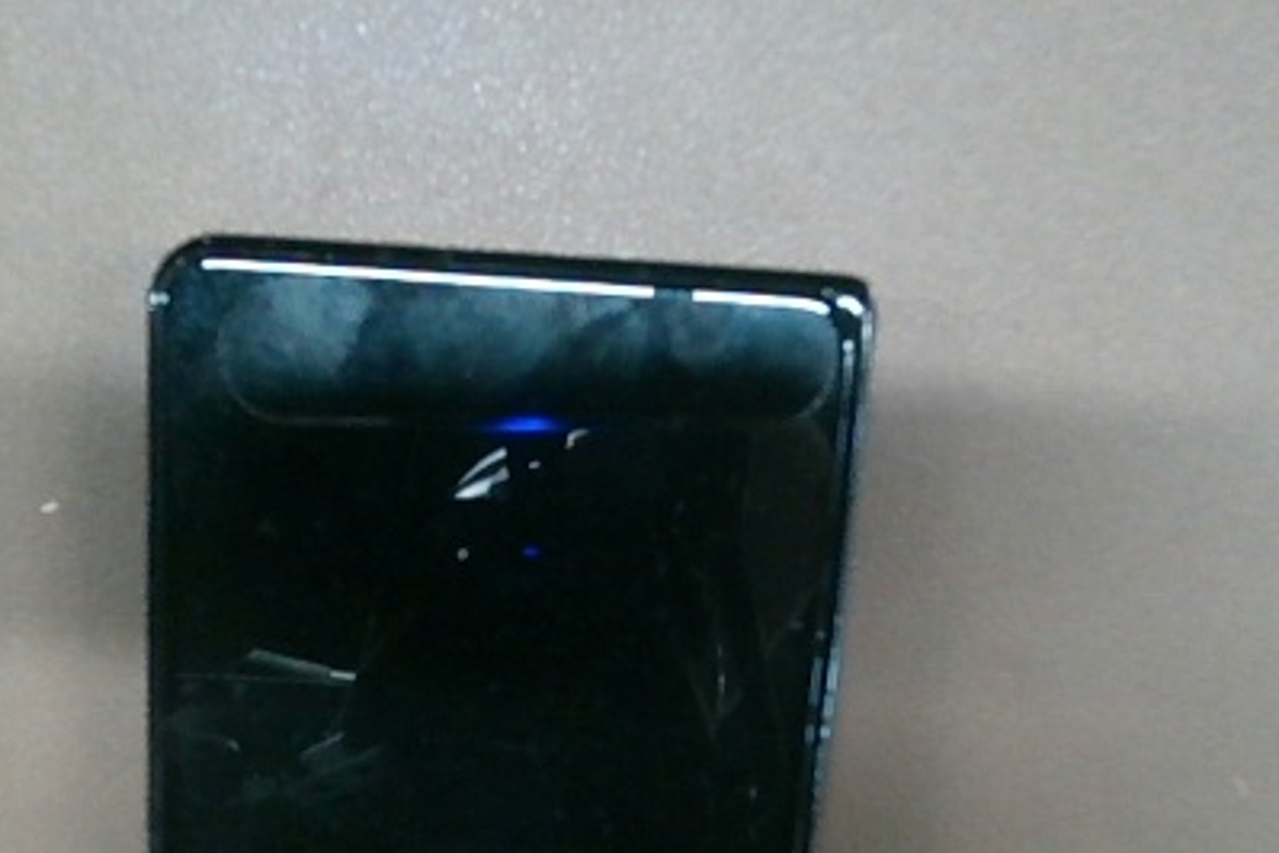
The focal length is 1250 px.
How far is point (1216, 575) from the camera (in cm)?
13.4
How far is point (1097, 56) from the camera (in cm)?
12.3
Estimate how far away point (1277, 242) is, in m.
0.13
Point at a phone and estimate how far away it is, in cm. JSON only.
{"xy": [498, 517], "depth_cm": 11.9}
